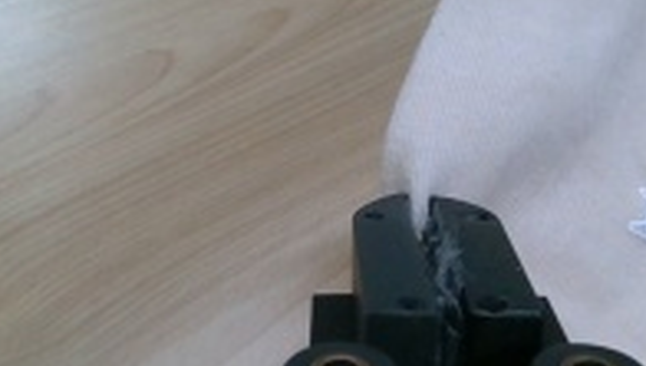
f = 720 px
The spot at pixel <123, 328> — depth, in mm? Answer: 183 mm.
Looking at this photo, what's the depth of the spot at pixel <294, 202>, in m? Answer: 0.22 m.
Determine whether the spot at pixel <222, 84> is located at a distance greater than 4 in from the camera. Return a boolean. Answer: True
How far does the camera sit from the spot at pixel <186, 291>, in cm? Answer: 19 cm.
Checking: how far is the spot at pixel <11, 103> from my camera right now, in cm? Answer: 22 cm.
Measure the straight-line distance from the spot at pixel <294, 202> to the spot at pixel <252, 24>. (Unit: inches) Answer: 3 in.
